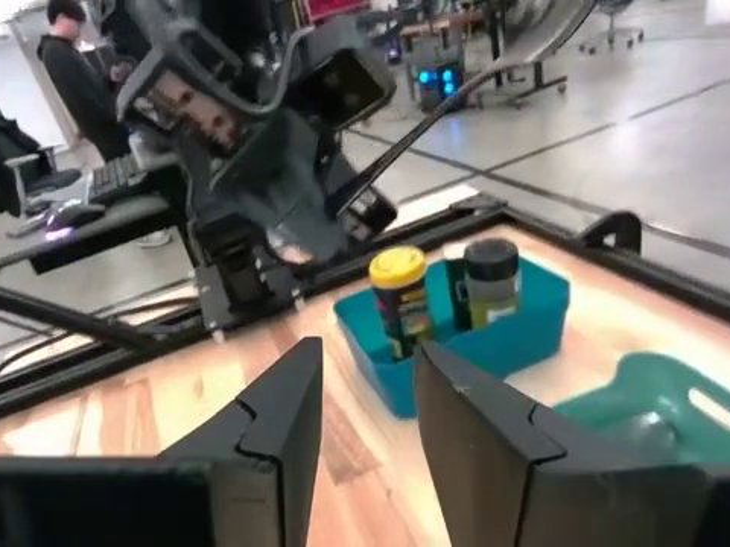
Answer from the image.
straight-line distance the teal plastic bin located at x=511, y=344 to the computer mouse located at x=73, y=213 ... 90.9cm
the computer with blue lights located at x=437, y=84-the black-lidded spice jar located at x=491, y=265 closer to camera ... the black-lidded spice jar
